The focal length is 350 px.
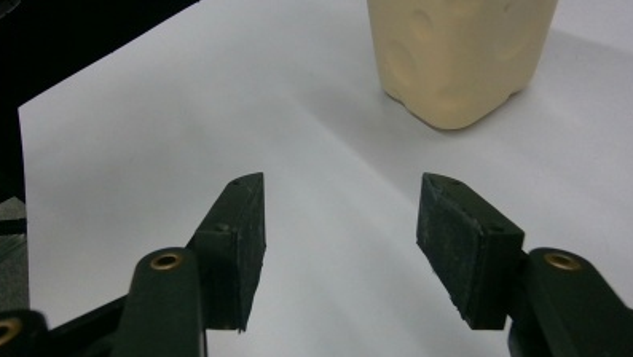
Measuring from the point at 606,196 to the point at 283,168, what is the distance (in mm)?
186

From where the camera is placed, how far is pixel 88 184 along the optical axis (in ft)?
0.962

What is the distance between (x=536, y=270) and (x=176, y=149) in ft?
0.907

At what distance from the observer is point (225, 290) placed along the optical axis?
7.5cm

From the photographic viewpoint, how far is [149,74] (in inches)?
14.71

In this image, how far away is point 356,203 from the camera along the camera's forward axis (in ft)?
0.700

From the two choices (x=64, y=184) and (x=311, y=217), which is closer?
(x=311, y=217)

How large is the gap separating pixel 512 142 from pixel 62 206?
34.2cm

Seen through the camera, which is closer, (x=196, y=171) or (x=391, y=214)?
(x=391, y=214)

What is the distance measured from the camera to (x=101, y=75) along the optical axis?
0.402 m

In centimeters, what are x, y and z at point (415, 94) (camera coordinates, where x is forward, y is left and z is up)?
(21.3, -6.1, 5.1)

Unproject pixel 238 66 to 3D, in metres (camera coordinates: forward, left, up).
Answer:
(0.338, 0.076, 0.110)

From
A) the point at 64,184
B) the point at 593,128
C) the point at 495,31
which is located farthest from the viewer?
the point at 64,184

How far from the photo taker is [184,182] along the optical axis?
263mm

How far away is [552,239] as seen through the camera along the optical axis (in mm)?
171

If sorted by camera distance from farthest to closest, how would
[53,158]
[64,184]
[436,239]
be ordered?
[53,158] > [64,184] > [436,239]

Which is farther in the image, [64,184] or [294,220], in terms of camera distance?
[64,184]

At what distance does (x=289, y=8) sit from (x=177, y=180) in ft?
0.759

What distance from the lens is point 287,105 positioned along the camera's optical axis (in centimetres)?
28.3

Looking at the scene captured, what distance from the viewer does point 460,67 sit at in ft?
0.580

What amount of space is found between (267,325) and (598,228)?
17.3 cm

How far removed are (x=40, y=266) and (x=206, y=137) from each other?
0.508 ft

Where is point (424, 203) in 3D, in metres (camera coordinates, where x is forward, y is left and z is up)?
(0.106, -0.033, -0.008)
